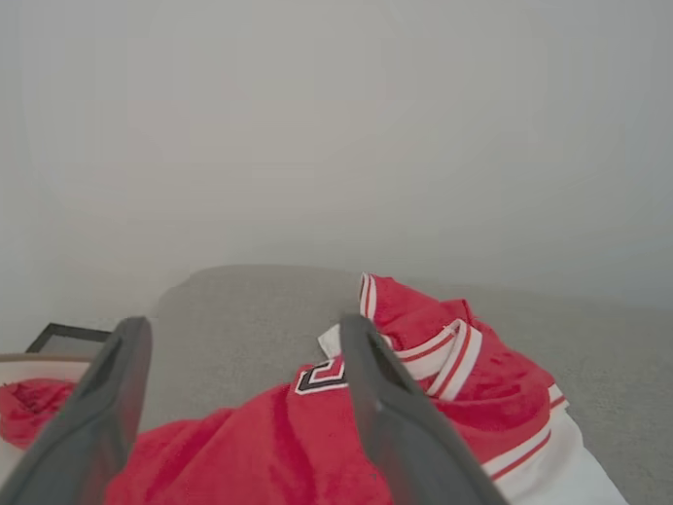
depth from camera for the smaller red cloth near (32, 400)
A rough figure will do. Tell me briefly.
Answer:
The camera is separated from the smaller red cloth near (32, 400) by 62 centimeters.
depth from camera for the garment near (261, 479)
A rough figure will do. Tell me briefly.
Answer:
The camera is separated from the garment near (261, 479) by 28 centimeters.
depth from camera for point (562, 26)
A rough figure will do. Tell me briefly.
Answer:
The camera is separated from point (562, 26) by 54 centimeters.
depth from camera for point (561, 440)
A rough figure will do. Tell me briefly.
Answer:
The camera is separated from point (561, 440) by 33 centimeters.
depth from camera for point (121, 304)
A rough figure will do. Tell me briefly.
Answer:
The camera is separated from point (121, 304) by 82 centimeters.
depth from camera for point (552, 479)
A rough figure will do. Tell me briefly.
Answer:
The camera is separated from point (552, 479) by 30 centimeters.
